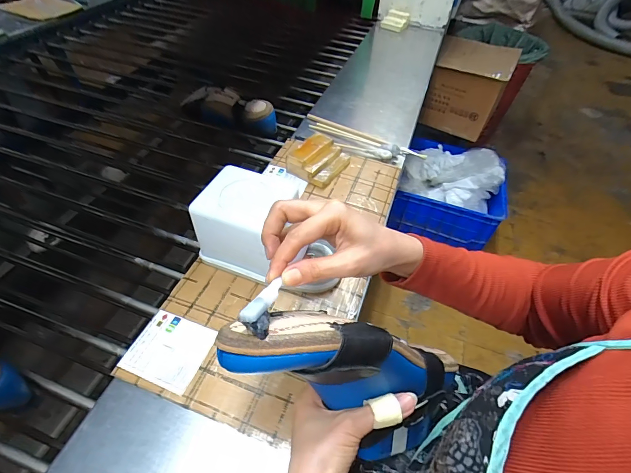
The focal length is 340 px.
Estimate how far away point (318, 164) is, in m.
0.586
